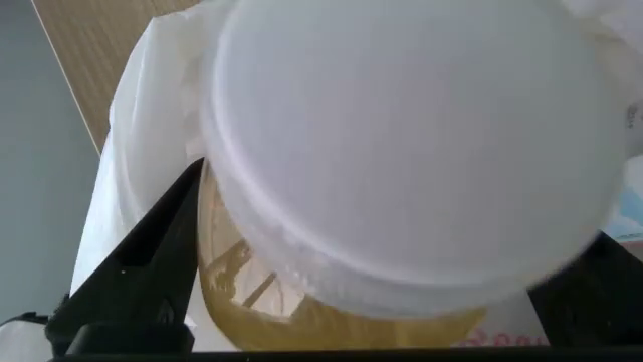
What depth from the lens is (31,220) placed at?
62.8cm

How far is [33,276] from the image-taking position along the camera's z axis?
23.75 inches

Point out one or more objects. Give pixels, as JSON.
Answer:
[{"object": "bottle", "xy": [402, 151]}, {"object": "bag", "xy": [131, 151]}]

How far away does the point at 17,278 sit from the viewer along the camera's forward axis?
23.63 inches
